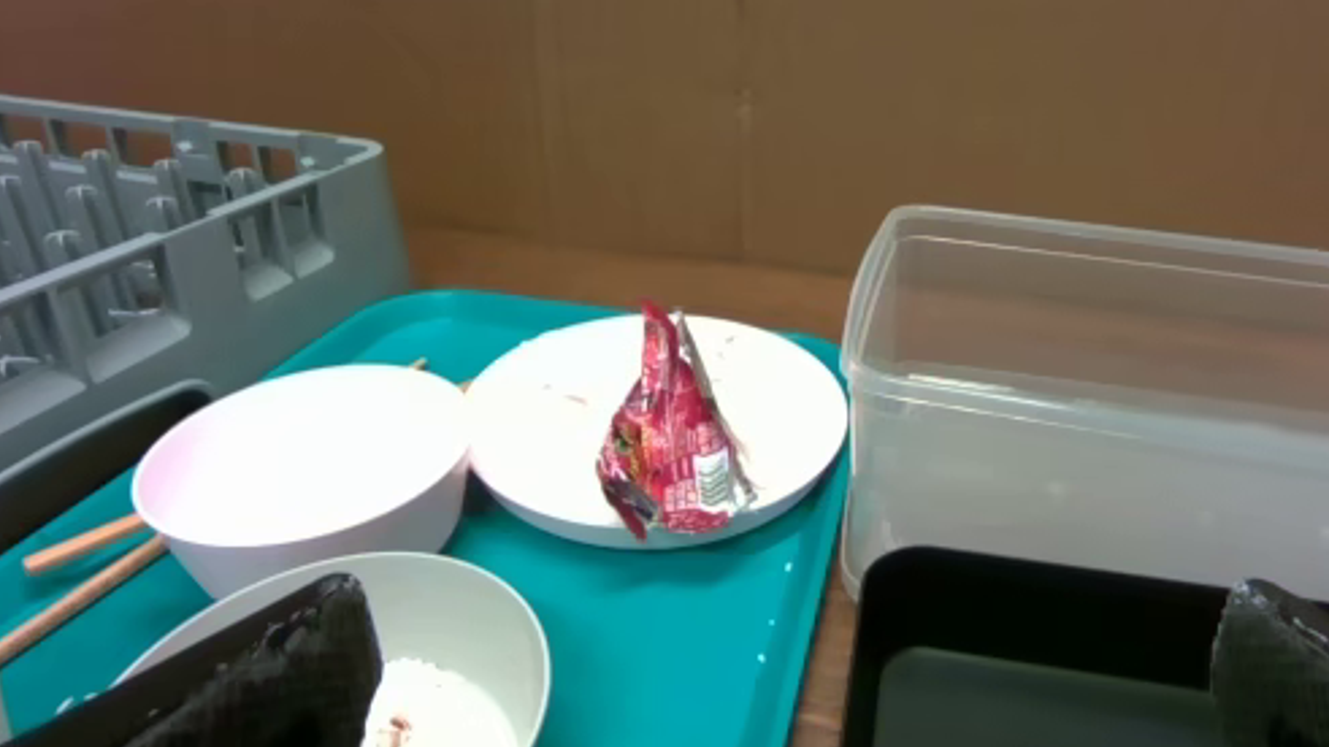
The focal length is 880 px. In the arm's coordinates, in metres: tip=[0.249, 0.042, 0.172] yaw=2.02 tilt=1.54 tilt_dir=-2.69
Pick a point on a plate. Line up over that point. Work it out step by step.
Plate: at (548, 396)
Going straight down, the gripper lands: below the image
Gap right in the image ~ -0.119 m
Gap up in the image ~ 0.310 m
Image right, in the arm's axes = (cos(yaw), sin(yaw)) = (cos(2.02), sin(2.02)) = (-0.434, 0.901)
Image up, in the arm's axes = (-sin(yaw), cos(yaw)) = (-0.901, -0.434)
Move = gap right * image right + gap up * image up = -0.119 * (-0.434, 0.901) + 0.310 * (-0.901, -0.434) = (-0.228, -0.242) m
New position = tip + move = (0.249, 0.042) + (-0.228, -0.242) = (0.021, -0.200) m
Length of the move = sqrt((-0.228)**2 + (-0.242)**2) = 0.332 m
Lined up already (within 0.02 m)? 0.332 >= 0.02, so no
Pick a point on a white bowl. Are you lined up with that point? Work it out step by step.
White bowl: at (307, 472)
Going straight down, the gripper lands: below the image
Gap right in the image ~ -0.201 m
Gap up in the image ~ 0.231 m
Image right, in the arm's axes = (cos(yaw), sin(yaw)) = (cos(2.02), sin(2.02)) = (-0.434, 0.901)
Image up, in the arm's axes = (-sin(yaw), cos(yaw)) = (-0.901, -0.434)
Move = gap right * image right + gap up * image up = -0.201 * (-0.434, 0.901) + 0.231 * (-0.901, -0.434) = (-0.121, -0.281) m
New position = tip + move = (0.249, 0.042) + (-0.121, -0.281) = (0.128, -0.239) m
Length of the move = sqrt((-0.121)**2 + (-0.281)**2) = 0.306 m
Lined up (within 0.02 m)? 0.306 >= 0.02, so no
